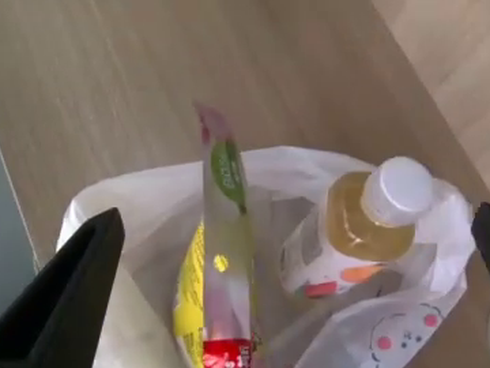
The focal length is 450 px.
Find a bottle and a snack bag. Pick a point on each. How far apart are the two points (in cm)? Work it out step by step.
Bottle: pixel (351, 237), depth ≈ 29.7 cm
Snack bag: pixel (215, 301), depth ≈ 18.9 cm
Gap across the image ≈ 8.5 cm
Depth gap = 29.7 - 18.9 = 10.8 cm
Total distance = √(gap across the image² + depth gap²) = √(8.5² + 10.8²) = 13.7 cm
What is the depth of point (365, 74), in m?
0.535
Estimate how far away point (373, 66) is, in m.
0.543
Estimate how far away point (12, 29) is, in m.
0.454
